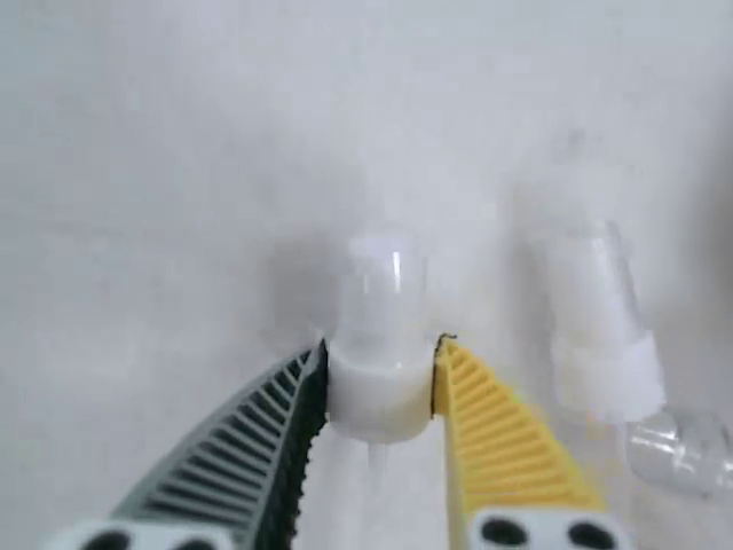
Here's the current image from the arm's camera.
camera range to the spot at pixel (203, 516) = 3.1 inches
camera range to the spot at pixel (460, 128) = 4.9 inches
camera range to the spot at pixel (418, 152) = 4.9 inches
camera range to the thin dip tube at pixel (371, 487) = 5.6 inches
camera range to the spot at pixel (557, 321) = 5.0 inches
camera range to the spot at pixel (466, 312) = 5.3 inches
